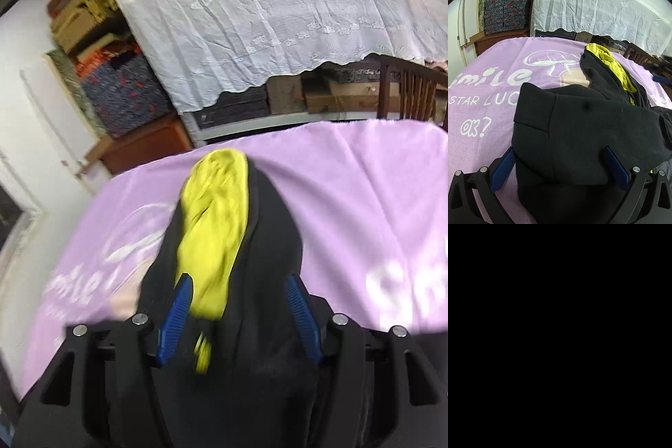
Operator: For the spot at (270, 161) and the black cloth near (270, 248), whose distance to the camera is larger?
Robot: The spot at (270, 161)
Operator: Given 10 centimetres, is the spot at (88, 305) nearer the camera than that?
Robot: No
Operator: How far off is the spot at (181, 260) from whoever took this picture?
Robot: 22.3 centimetres
